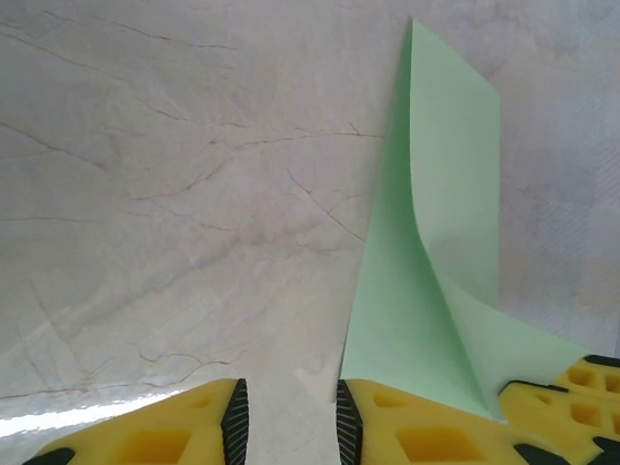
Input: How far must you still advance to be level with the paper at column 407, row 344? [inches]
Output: 4.9
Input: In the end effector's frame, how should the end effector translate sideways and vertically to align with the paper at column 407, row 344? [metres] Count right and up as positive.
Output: +0.066, -0.089
